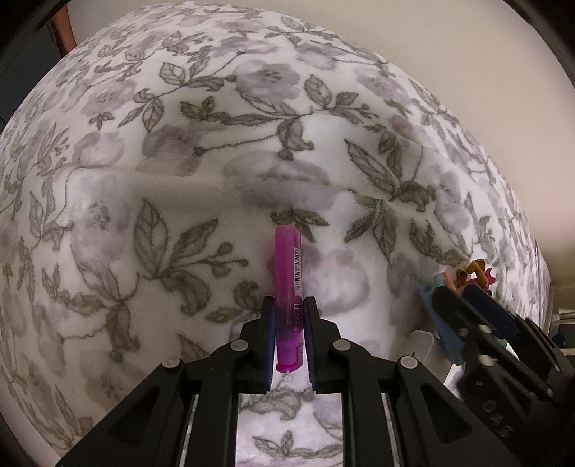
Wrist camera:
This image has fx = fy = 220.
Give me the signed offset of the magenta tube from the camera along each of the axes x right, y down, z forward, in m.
[0.001, 0.010, 0.116]
